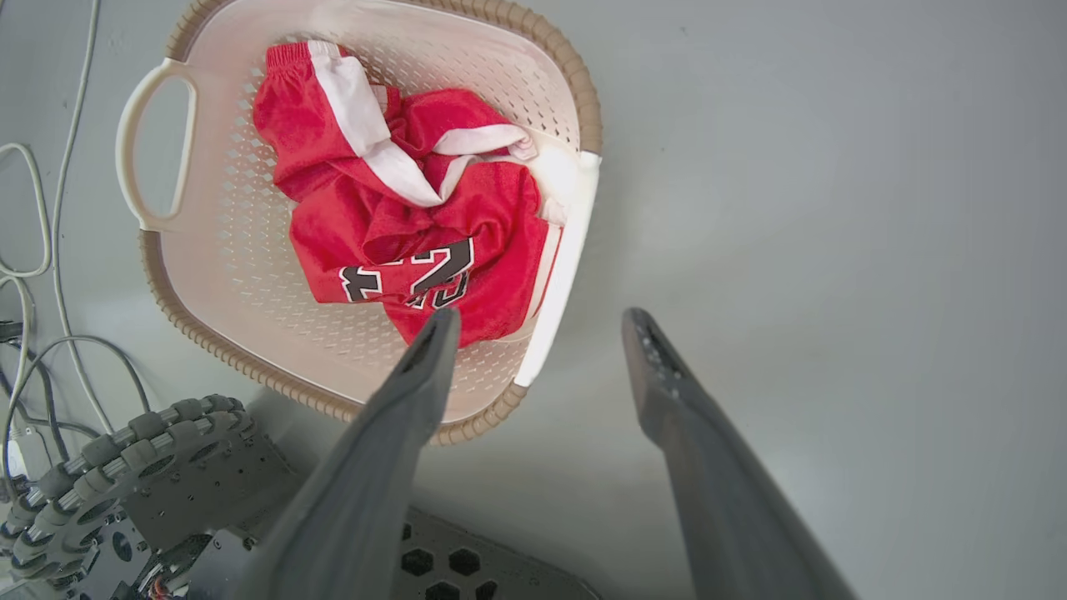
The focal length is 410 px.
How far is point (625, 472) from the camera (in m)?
0.34
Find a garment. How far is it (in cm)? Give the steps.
Pixel: (420, 232)
Edges: (278, 160), (545, 254)
Span in the image = sqrt((545 - 278)^2 + (254 - 160)^2) = 283 px
True span: about 22.8 cm
Depth = focal length * true span / span in the image = 410 * 22.8 / 283 = 33.0 cm
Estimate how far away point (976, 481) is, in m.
0.28
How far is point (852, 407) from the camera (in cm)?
29.9
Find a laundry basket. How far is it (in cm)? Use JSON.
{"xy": [320, 351], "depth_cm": 32.2}
